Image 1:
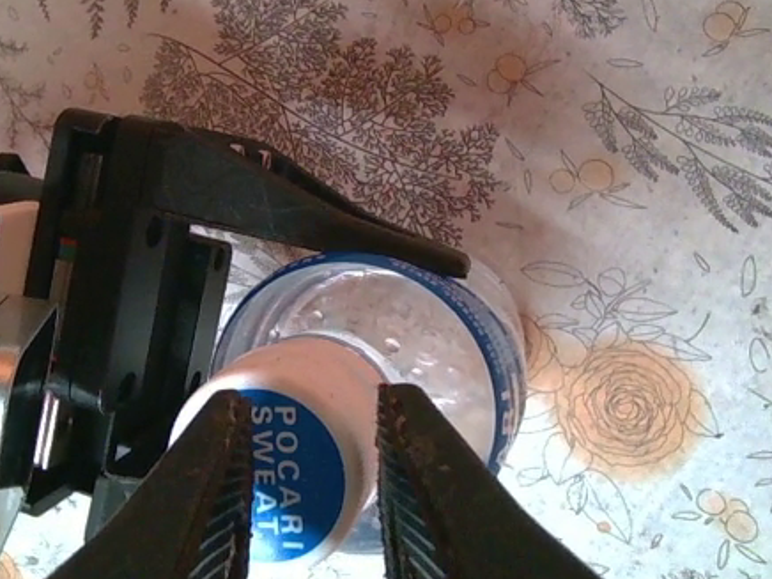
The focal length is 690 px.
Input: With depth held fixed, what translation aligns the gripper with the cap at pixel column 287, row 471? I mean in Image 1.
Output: 4 millimeters to the left, 8 millimeters down
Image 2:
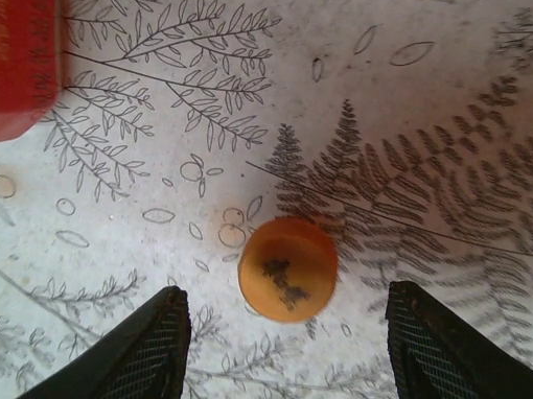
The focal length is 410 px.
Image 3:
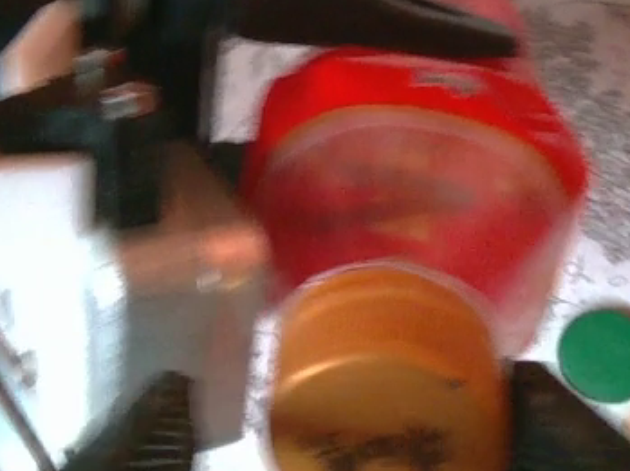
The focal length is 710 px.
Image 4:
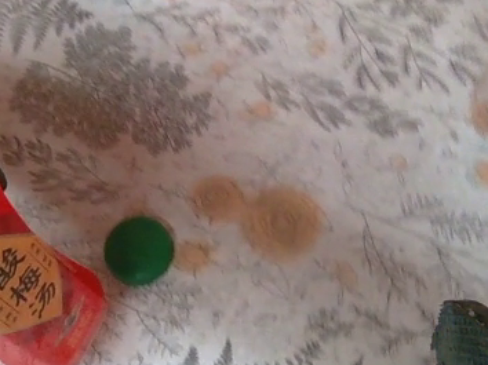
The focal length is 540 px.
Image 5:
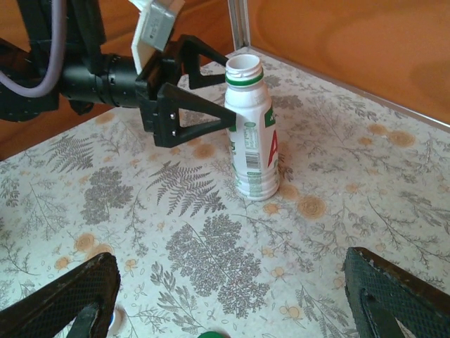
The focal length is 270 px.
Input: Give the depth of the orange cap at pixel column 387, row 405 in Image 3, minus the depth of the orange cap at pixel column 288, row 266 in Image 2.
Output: -34 millimeters
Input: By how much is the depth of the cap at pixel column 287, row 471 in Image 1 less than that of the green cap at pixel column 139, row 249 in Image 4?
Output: 215 millimeters
